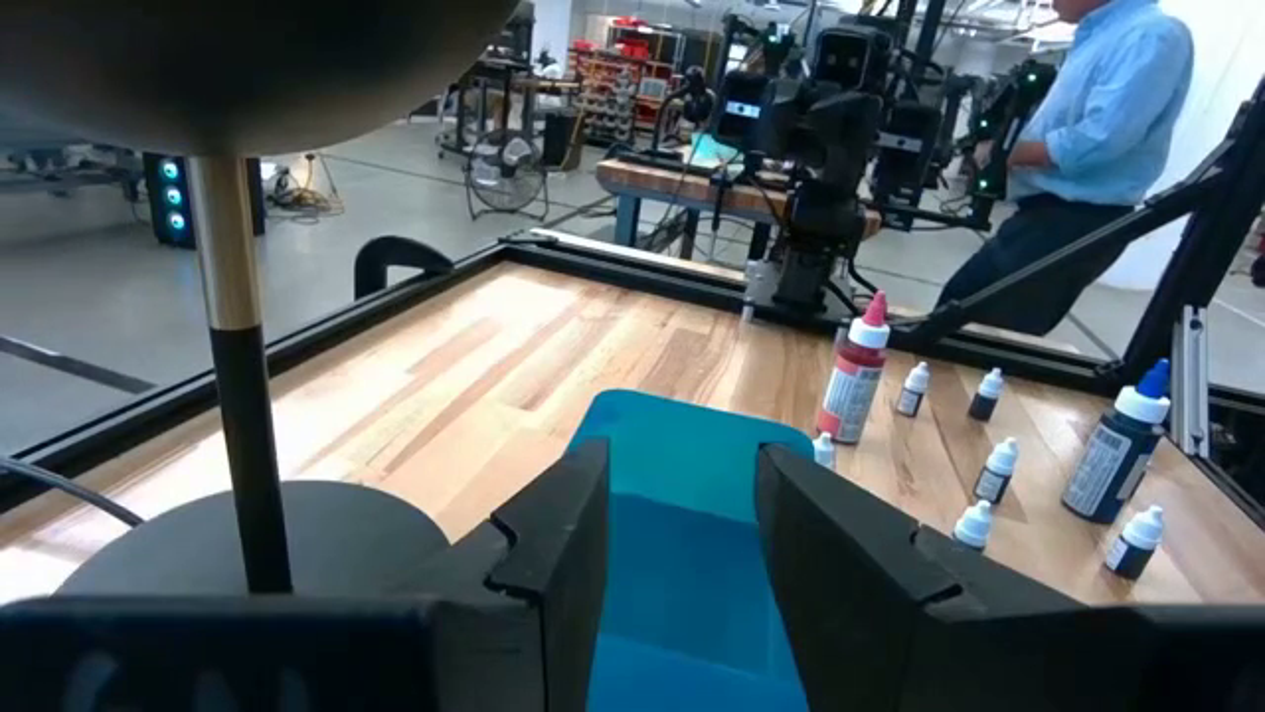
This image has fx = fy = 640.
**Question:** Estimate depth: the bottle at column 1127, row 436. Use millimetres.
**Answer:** 427 mm

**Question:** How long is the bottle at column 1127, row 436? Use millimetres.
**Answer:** 123 mm

